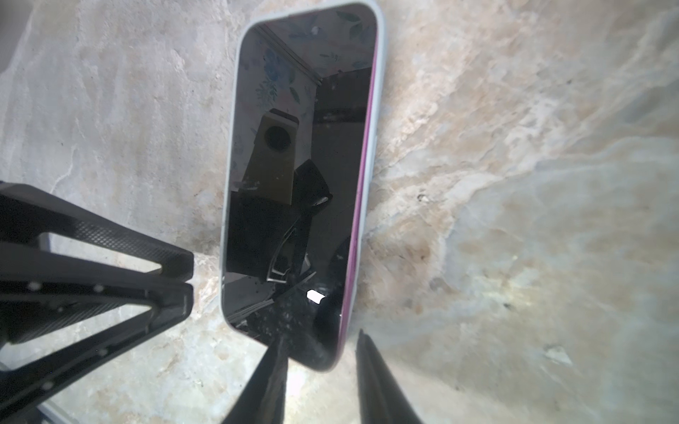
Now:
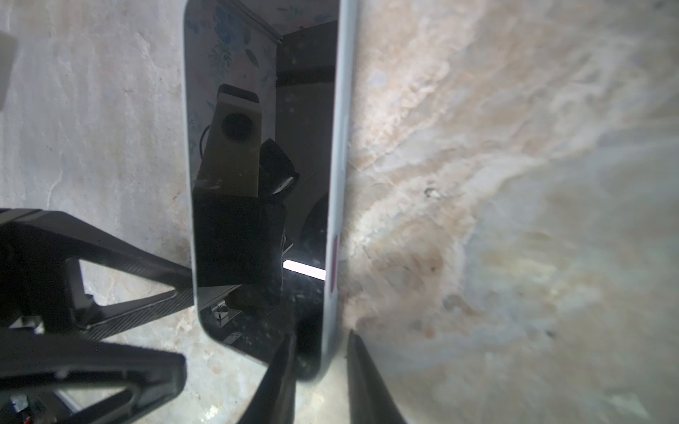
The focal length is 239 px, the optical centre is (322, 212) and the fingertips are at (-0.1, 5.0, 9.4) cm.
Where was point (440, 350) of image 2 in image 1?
[426, 323]
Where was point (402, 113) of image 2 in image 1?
[402, 137]
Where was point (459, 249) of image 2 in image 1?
[442, 241]
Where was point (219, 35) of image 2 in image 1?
[268, 73]
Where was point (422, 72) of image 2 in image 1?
[418, 108]
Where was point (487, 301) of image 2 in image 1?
[462, 282]
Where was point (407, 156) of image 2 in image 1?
[405, 169]
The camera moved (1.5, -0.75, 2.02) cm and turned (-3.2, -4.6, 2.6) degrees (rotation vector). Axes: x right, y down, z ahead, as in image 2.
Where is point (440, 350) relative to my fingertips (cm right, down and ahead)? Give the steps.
Same point in image 1: (426, 323)
Lens distortion: small
With the camera's turn undone = (426, 323) rotated by (3.2, 4.6, -2.6) degrees = (452, 306)
Shift in y = 306 − 350 = -44 px
Pixels from centre = 306 − 212 = 94 px
Depth = (focal length × move down − pixels from centre × move ahead) ÷ shift = (239 × (-0.75) − 94 × 2.02) ÷ (-44) = (-179.25 − 189.88) ÷ (-44) = -369.13 ÷ (-44) = 8.4 cm
Right of the camera ≈ 4.2 cm
Down from the camera ≈ 4.6 cm
From the fingertips = (right, down, depth) − fingertips = (4.2, 4.6, 8.4) − (-0.1, 5.0, 9.4) = (4.3, -0.4, -1.0) cm
Between the fingers? maybe
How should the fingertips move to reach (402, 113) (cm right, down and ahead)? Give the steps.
Same point in image 1: (402, 137)
Lens distortion: small
With the camera's turn undone = (402, 137) rotated by (3.2, 4.6, -2.6) degrees = (422, 115)
Shift in x = 422 − 402 = 20 px
Pixels from centre = 422 − 322 = 100 px
Depth = (focal length × move right − pixels from centre × move ahead) ÷ shift = (239 × 1.5 − 100 × 2.02) ÷ 20 = (358.5 − 202) ÷ 20 = 156.5 ÷ 20 = 7.8 cm
Right of the camera ≈ 2.7 cm
Down from the camera ≈ -3.0 cm
From the fingertips = (right, down, depth) − fingertips = (2.7, -3.0, 7.8) − (-0.1, 5.0, 9.4) = (2.8, -8.0, -1.6) cm
Between the fingers? no
